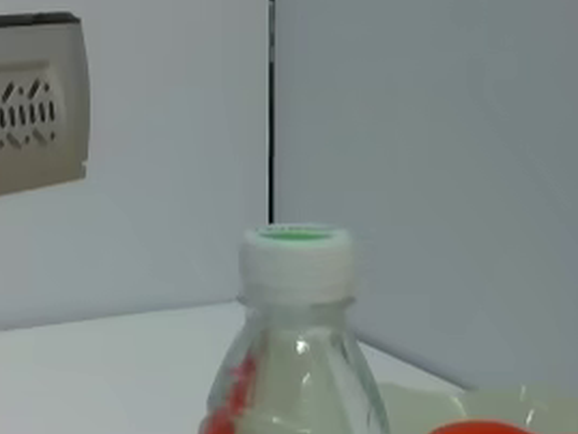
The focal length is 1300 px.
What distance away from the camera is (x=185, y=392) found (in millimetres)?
791

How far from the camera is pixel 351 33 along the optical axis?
0.88 m

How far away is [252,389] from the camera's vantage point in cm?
35.8

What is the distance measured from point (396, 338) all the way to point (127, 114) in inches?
9.95

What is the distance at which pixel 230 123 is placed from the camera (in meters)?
0.97

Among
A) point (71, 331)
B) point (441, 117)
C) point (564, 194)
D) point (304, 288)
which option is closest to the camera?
point (304, 288)

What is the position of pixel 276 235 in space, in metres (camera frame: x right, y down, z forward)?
(-0.004, 0.005, 0.362)

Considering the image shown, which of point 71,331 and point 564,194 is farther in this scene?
point 71,331

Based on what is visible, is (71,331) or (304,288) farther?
(71,331)

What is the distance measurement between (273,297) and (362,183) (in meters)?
0.54

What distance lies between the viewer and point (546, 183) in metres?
0.71

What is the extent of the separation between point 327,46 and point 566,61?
9.91 inches

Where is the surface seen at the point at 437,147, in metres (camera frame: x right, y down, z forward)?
(0.092, -0.043, 0.803)

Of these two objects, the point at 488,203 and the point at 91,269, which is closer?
the point at 488,203

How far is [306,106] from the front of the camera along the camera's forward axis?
94.3 centimetres

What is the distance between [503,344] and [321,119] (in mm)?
242

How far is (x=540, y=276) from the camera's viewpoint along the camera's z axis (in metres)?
0.73

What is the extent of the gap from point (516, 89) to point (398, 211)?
14.9 cm

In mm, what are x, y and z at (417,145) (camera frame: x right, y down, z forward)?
(82, -46, 822)

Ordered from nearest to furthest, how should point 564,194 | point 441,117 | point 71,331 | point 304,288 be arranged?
point 304,288
point 564,194
point 441,117
point 71,331

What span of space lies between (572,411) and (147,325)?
406 mm

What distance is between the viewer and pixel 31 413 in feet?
2.46

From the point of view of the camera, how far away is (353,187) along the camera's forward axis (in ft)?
2.94
